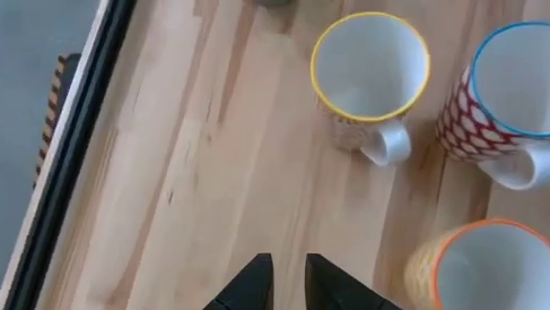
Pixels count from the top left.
What sign is the red-and-white patterned mug located at (526, 92)'s horizontal offset from centre if leftward counts as positive, positive or negative?
Answer: negative
If the red-and-white patterned mug located at (526, 92) were pushed sideways until it fit snugly against the yellow-rimmed mug located at (372, 58), which way would it travel in the photo, right or left?
Answer: left
Someone told to hand over the left one of the yellow-rimmed mug located at (372, 58) and the orange-patterned mug located at (487, 275), as seen in this photo, gives the yellow-rimmed mug located at (372, 58). Was that wrong?
Answer: no
If the orange-patterned mug located at (487, 275) slid straight away from the gripper, which way would it move across this image, left or right?
Answer: right
